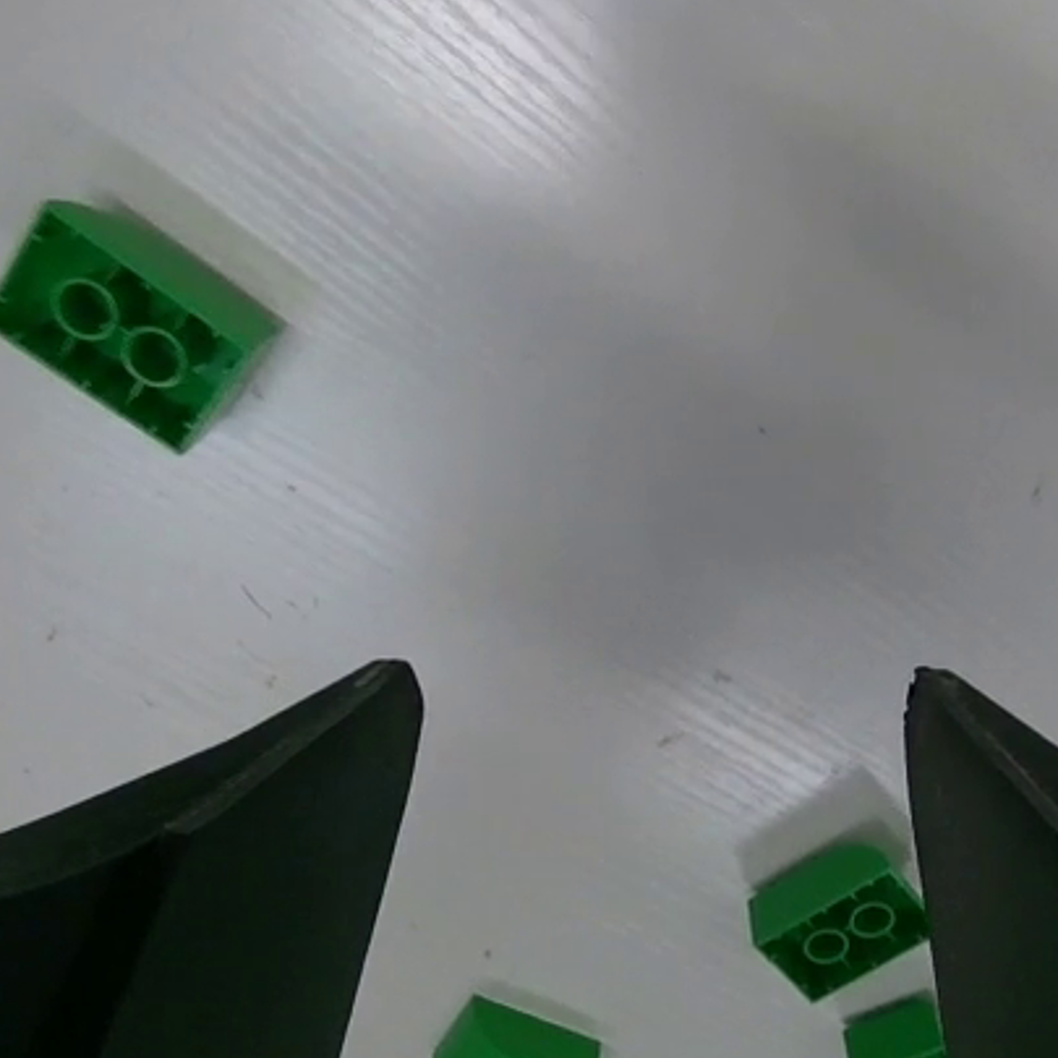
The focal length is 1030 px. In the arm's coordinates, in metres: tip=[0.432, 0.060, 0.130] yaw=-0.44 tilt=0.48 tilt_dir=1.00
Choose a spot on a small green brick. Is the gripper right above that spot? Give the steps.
Small green brick: pixel (139, 322)
Where the gripper would land: (634, 457)
Error right in the picture: about -0.104 m
Error up in the picture: about 0.037 m
Picture right, in the arm's axes = (cos(yaw), sin(yaw)) = (cos(-0.44), sin(-0.44)) = (0.905, -0.426)
Picture up, in the arm's axes = (-sin(yaw), cos(yaw)) = (0.426, 0.905)
Move = error right * picture right + error up * picture up = -0.104 * (0.905, -0.426) + 0.037 * (0.426, 0.905) = (-0.078, 0.078) m
Target = tip + move = (0.432, 0.060) + (-0.078, 0.078) = (0.354, 0.138) m
Length of the move = sqrt((-0.078)^2 + 0.078^2) = 0.110 m
Lined up (within 0.02 m)? 0.110 >= 0.02, so no
